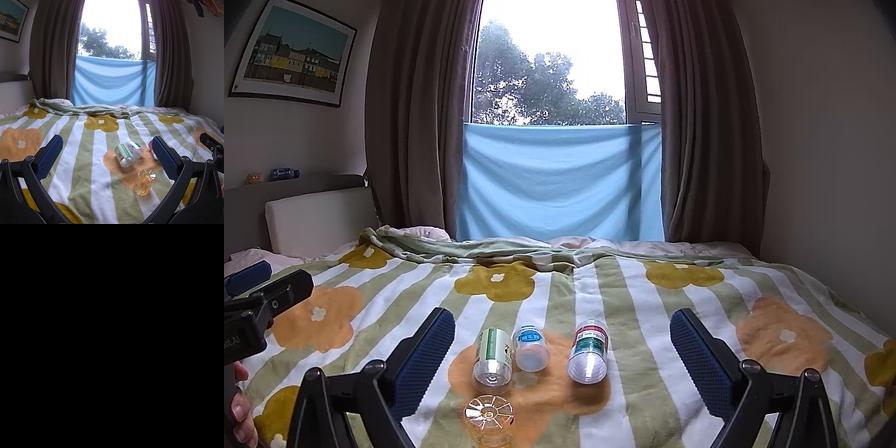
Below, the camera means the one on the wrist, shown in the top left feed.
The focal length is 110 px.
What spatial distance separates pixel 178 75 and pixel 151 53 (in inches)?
18.43

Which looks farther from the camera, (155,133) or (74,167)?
(155,133)

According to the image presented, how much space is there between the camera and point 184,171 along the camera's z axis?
0.053 metres

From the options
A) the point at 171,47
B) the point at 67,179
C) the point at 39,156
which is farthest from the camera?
the point at 171,47

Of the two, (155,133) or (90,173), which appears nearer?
(90,173)

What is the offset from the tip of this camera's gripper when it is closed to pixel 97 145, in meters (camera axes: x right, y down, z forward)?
(-0.066, 0.139, 0.375)

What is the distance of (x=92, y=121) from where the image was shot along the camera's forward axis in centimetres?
72.8

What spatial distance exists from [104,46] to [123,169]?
1.310m

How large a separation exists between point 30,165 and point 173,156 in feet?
0.369

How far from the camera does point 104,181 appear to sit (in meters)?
0.300

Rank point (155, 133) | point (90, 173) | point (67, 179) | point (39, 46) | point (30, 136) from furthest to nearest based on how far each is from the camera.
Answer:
point (39, 46) → point (155, 133) → point (30, 136) → point (90, 173) → point (67, 179)

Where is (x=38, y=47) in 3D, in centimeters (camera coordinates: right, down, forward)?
(-84.7, -73.7, 84.0)

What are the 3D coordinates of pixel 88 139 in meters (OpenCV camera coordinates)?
(-0.126, 0.148, 0.544)

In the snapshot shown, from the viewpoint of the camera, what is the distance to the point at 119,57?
4.013ft

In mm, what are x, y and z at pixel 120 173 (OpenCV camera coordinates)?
(35, 228, 347)

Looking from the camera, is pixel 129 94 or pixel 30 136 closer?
pixel 30 136

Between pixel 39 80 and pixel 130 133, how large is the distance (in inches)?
43.04

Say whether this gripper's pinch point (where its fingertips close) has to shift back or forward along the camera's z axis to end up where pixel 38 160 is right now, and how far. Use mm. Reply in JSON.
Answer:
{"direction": "back", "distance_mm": 71}

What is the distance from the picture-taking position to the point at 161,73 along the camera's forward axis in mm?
1126

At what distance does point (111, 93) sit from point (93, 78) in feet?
0.942

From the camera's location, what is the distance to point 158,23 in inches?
35.57

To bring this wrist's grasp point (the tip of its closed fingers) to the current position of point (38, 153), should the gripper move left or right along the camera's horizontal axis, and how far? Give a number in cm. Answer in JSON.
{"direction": "left", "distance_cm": 5.5}

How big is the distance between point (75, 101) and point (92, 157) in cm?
94.6

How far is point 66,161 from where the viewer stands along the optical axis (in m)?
0.369

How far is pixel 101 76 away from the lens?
1.201 meters

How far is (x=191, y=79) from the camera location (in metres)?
1.070

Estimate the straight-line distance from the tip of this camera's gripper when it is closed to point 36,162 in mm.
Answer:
90
